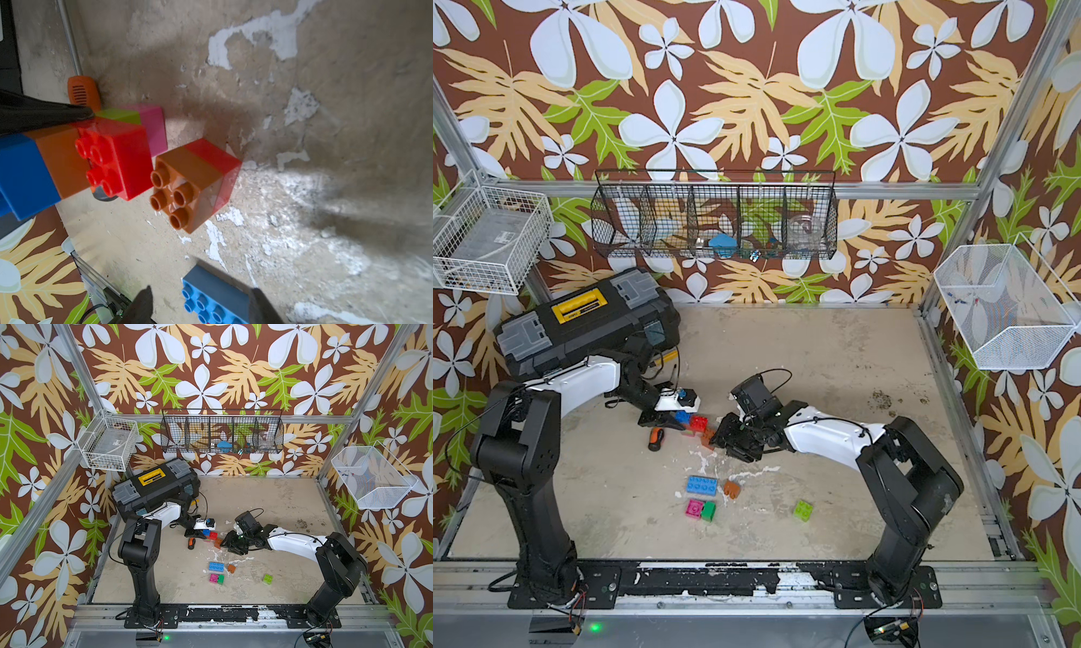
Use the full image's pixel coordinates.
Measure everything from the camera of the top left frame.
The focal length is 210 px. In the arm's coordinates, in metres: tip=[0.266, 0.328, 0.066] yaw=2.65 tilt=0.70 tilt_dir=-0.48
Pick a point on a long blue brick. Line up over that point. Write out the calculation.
Long blue brick: at (216, 302)
Going straight down, the gripper lands at: (256, 235)
Offset right in the image: about -0.016 m
Offset up in the image: about -0.059 m
Image right, in the arm's axes = (cos(yaw), sin(yaw)) = (cos(2.65), sin(2.65)) = (-0.882, 0.472)
Image up, in the arm's axes = (-sin(yaw), cos(yaw)) = (-0.472, -0.882)
Move = offset right * image right + offset up * image up = -0.016 * (-0.882, 0.472) + (-0.059) * (-0.472, -0.882) = (0.042, 0.044) m
New position = tip + move = (0.266, 0.328) + (0.042, 0.044) = (0.308, 0.372) m
Length of the move = sqrt(0.042^2 + 0.044^2) = 0.061 m
Lined up before moving (within 0.02 m)? 0.061 >= 0.02, so no
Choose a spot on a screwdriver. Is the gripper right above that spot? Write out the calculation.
Screwdriver: at (81, 92)
Going straight down, the gripper lands at: (256, 235)
Offset right in the image: about -0.161 m
Offset up in the image: about 0.072 m
Image right, in the arm's axes = (cos(yaw), sin(yaw)) = (cos(2.65), sin(2.65)) = (-0.882, 0.472)
Image up, in the arm's axes = (-sin(yaw), cos(yaw)) = (-0.472, -0.882)
Move = offset right * image right + offset up * image up = -0.161 * (-0.882, 0.472) + 0.072 * (-0.472, -0.882) = (0.108, -0.139) m
New position = tip + move = (0.266, 0.328) + (0.108, -0.139) = (0.374, 0.189) m
Length of the move = sqrt(0.108^2 + (-0.139)^2) = 0.176 m
Lined up (within 0.02 m)? 0.176 >= 0.02, so no
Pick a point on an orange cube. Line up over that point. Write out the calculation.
Orange cube: at (189, 187)
Going straight down, the gripper lands at: (256, 235)
Offset right in the image: about -0.019 m
Offset up in the image: about 0.042 m
Image right, in the arm's axes = (cos(yaw), sin(yaw)) = (cos(2.65), sin(2.65)) = (-0.882, 0.472)
Image up, in the arm's axes = (-sin(yaw), cos(yaw)) = (-0.472, -0.882)
Move = offset right * image right + offset up * image up = -0.019 * (-0.882, 0.472) + 0.042 * (-0.472, -0.882) = (-0.003, -0.046) m
New position = tip + move = (0.266, 0.328) + (-0.003, -0.046) = (0.263, 0.282) m
Length of the move = sqrt((-0.003)^2 + (-0.046)^2) = 0.046 m
Lined up before moving (within 0.02 m)? 0.046 >= 0.02, so no
